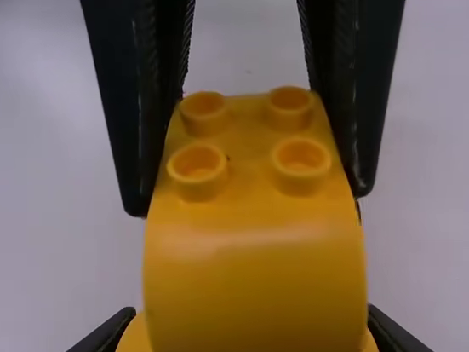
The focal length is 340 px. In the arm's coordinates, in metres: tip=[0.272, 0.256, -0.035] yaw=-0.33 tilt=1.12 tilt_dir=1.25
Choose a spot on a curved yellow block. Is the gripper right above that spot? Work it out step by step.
Curved yellow block: at (254, 274)
Spot straight below the gripper: (248, 325)
Error right in the picture: about 0.002 m
Error up in the picture: about -0.008 m, ignoring height (the point only appears above the landing spot because of the viewpoint)
Picture right, in the arm's axes = (cos(yaw), sin(yaw)) = (cos(-0.33), sin(-0.33)) = (0.946, -0.324)
Picture up, in the arm's axes = (-sin(yaw), cos(yaw)) = (0.324, 0.946)
Move = error right * picture right + error up * picture up = 0.002 * (0.946, -0.324) + (-0.008) * (0.324, 0.946) = (-0.001, -0.008) m
Target = tip + move = (0.272, 0.256) + (-0.001, -0.008) = (0.271, 0.248) m
Distance to move = sqrt((-0.001)^2 + (-0.008)^2) = 0.008 m
Lined up (within 0.02 m)? 0.008 < 0.02, so yes
